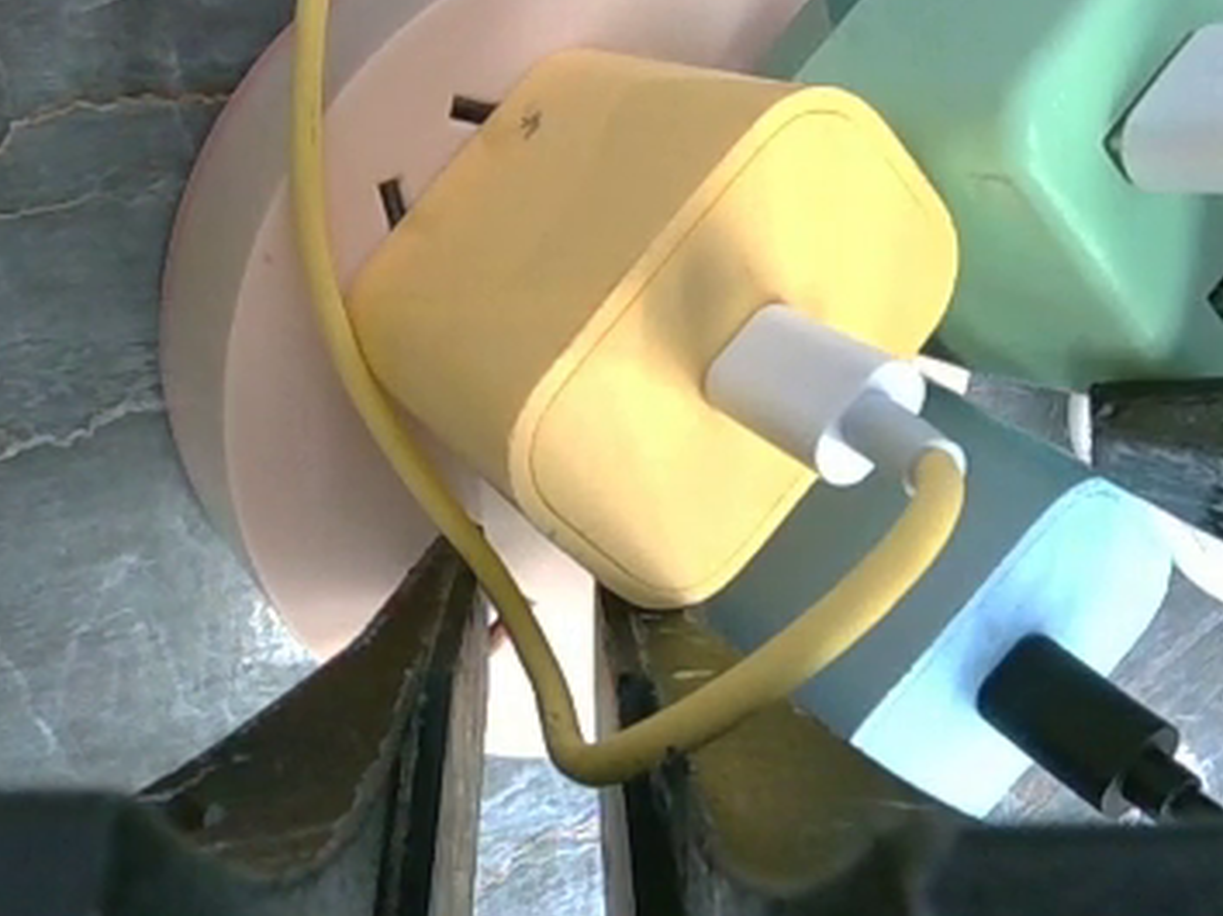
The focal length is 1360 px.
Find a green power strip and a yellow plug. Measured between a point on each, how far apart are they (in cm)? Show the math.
Green power strip: pixel (1003, 57), depth ≈ 10.9 cm
Yellow plug: pixel (637, 205), depth ≈ 10.7 cm
Gap in the image plane ≈ 3.2 cm
Depth gap = 10.9 - 10.7 = 0.2 cm
Distance = √(gap in the image plane² + depth gap²) = √(3.2² + 0.2²) = 3.2 cm
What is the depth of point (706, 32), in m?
0.146
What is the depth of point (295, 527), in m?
0.143
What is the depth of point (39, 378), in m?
0.154
